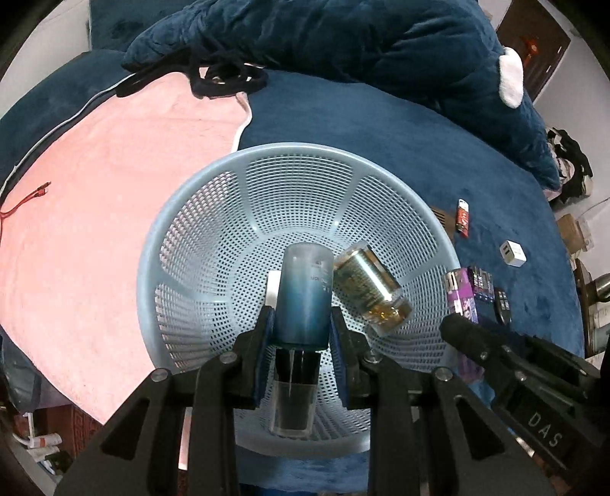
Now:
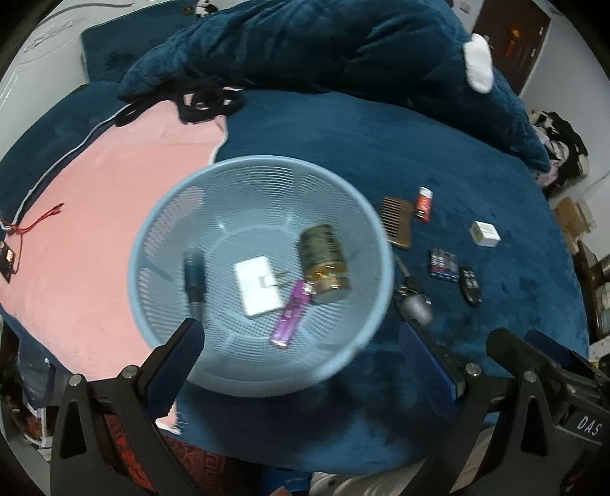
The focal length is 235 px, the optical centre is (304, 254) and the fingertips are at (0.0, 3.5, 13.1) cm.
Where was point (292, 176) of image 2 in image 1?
[350, 175]
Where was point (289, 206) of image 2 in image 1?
[338, 209]
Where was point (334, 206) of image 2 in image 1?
[395, 217]
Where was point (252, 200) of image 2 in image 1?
[295, 197]
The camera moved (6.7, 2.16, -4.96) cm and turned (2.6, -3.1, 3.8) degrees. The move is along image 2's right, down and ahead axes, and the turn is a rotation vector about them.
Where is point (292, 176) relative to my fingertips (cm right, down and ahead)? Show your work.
In image 1: (350, 175)
Lens distortion: small
With the camera's turn undone = (350, 175) rotated by (-2.6, 3.1, -3.8) degrees = (358, 183)
Disparity in x = 358 − 292 = 66 px
Pixels from centre = 358 − 304 = 54 px
Depth = (focal length × move right − pixels from centre × move ahead) / disparity = (235 × 6.7 − 54 × (-4.96)) / 66 = (1574.5 − (-267.84)) / 66 = 1842.34 / 66 = 27.9 cm
Right of the camera ≈ -1.4 cm
Down from the camera ≈ -9.7 cm
Offset = (right, down, depth) − fingertips = (-1.4, -9.7, 27.9) − (0.0, 3.5, 13.1) = (-1.4, -13.2, 14.8) cm
Would the fingertips close on that exact spot? no
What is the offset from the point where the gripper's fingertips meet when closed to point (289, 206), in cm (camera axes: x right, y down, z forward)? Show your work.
In image 1: (338, 209)
Lens distortion: small
With the camera's turn undone = (338, 209) rotated by (-2.6, 3.1, -3.8) degrees = (348, 217)
Disparity in x = 348 − 289 = 59 px
Pixels from centre = 348 − 304 = 44 px
Depth = (focal length × move right − pixels from centre × move ahead) / disparity = (235 × 6.7 − 44 × (-4.96)) / 59 = (1574.5 − (-218.24)) / 59 = 1792.74 / 59 = 30.4 cm
Right of the camera = (x − centre x) × depth / focal length = (289 − 304) × 30.4 / 235 = -1.9 cm
Down from the camera = (y − centre y) × depth / focal length = (206 − 254) × 30.4 / 235 = -6.2 cm
Offset = (right, down, depth) − fingertips = (-1.9, -6.2, 30.4) − (0.0, 3.5, 13.1) = (-1.9, -9.7, 17.3) cm
Would the fingertips close on that exact spot? no
